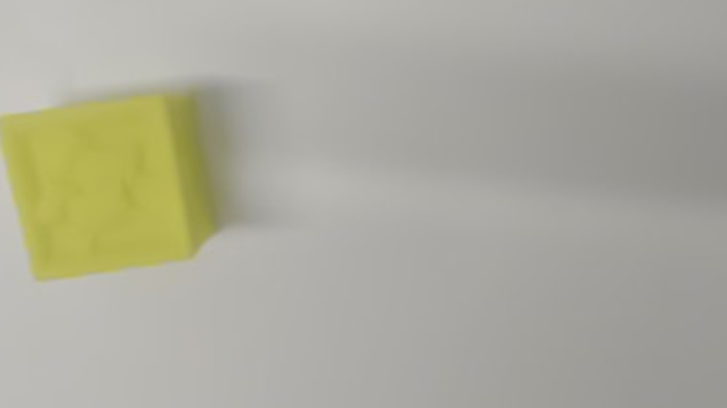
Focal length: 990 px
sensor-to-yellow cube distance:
323 millimetres
